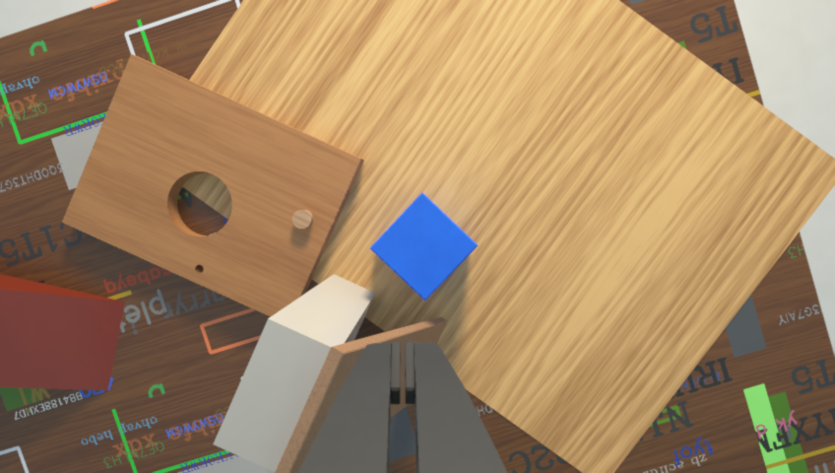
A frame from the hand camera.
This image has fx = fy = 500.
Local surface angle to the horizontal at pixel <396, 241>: 0 deg
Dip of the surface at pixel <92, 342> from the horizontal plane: 26 deg
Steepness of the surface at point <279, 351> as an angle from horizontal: 0 deg
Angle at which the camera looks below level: 87 deg
